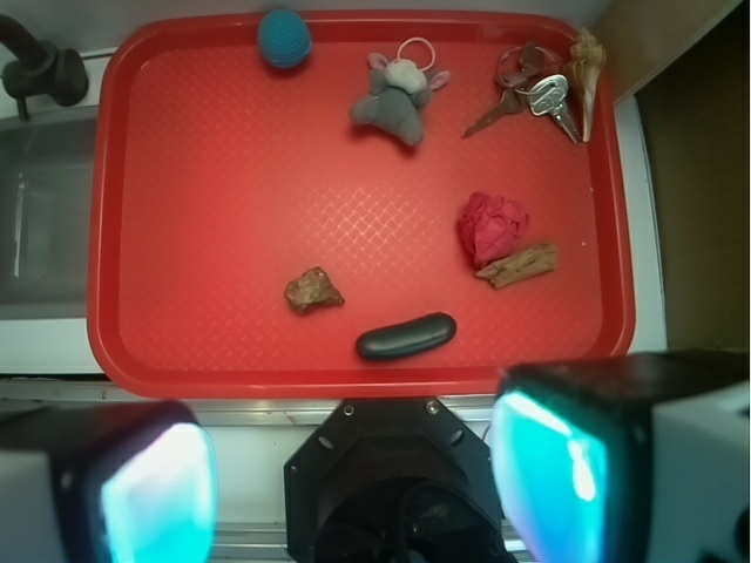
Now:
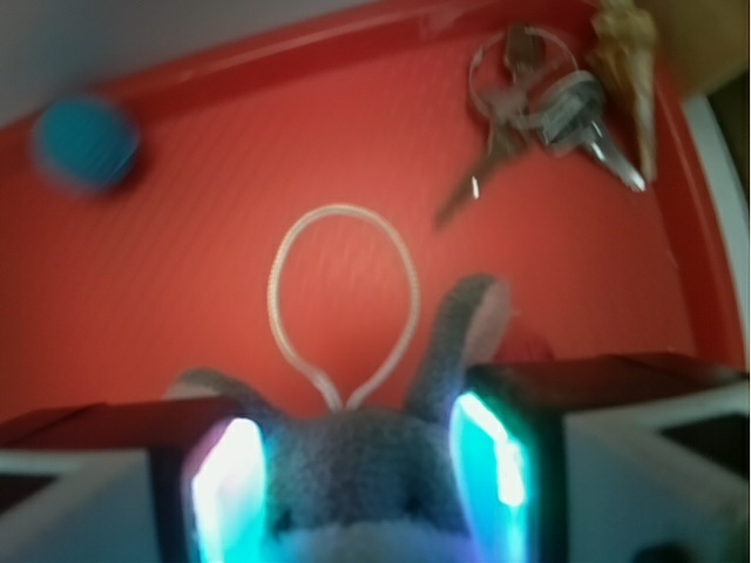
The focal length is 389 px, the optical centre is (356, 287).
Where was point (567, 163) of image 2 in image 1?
[541, 120]
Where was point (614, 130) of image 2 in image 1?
[571, 111]
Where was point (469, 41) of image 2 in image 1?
[503, 46]
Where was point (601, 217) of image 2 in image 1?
[554, 156]
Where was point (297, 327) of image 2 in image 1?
[373, 172]
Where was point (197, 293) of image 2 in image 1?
[320, 140]
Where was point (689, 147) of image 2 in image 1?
[611, 126]
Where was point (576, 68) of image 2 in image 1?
[557, 72]
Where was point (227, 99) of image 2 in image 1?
[362, 40]
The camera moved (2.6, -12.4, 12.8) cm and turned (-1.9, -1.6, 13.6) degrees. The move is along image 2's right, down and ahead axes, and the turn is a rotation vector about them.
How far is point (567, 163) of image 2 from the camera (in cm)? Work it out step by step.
Match in image 1: (541, 120)
Lens distortion: small
Without the rotation = (541, 120) rotated by (1.9, 1.6, -13.6) degrees = (510, 61)
Shift in y = 61 − 163 = -102 px
Pixels from centre = 61 − 287 = -226 px
Depth = (focal length × move down − pixels from centre × move ahead) / shift = (389 × (-12.4) − (-226) × 12.8) / (-102) = (-4823.6 − (-2892.8)) / (-102) = -1930.8 / (-102) = 18.9 cm
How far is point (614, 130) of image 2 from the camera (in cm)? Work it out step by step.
Match in image 1: (571, 111)
Lens distortion: too large to triangulate
Depth ≈ 17.5 cm
